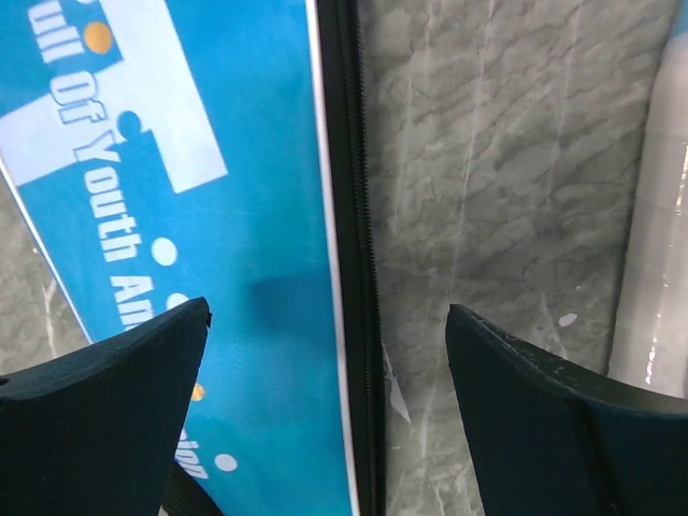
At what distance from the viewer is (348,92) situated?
14.5 cm

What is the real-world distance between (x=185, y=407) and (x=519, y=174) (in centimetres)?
15.8

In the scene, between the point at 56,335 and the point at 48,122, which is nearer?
the point at 48,122

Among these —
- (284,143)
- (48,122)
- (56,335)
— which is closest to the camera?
(284,143)

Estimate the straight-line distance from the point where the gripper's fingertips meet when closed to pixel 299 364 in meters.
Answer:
0.04

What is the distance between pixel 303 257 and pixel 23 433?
0.350 ft

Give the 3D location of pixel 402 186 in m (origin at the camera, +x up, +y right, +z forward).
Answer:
(0.033, 0.027, 0.187)

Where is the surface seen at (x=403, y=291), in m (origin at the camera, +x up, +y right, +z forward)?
(-0.014, 0.028, 0.196)

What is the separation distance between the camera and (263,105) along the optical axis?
0.15m

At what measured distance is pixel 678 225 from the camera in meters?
0.16

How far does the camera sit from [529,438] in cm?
8.2

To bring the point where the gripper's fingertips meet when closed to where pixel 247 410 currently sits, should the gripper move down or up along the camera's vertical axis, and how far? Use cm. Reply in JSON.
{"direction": "down", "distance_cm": 4.8}

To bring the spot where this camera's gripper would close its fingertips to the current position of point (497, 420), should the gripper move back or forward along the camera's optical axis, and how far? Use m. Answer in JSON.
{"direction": "back", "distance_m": 0.050}

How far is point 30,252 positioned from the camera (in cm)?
21.5

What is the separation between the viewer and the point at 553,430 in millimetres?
73

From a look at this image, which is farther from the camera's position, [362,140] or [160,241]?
[160,241]

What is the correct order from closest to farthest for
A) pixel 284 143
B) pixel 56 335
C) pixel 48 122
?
1. pixel 284 143
2. pixel 48 122
3. pixel 56 335

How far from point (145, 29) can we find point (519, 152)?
157 millimetres

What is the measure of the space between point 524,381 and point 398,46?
0.15 m

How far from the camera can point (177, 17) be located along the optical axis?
0.504 feet

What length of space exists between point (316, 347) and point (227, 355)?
4.1 cm

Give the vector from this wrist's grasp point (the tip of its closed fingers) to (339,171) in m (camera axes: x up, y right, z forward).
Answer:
(0.049, 0.005, 0.001)

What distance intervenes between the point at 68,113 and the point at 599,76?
0.713 ft

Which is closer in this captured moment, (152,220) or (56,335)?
(152,220)

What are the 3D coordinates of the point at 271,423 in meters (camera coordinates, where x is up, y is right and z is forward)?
(-0.071, -0.031, 0.183)

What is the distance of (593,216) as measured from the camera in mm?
180

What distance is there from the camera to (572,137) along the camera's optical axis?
0.571ft
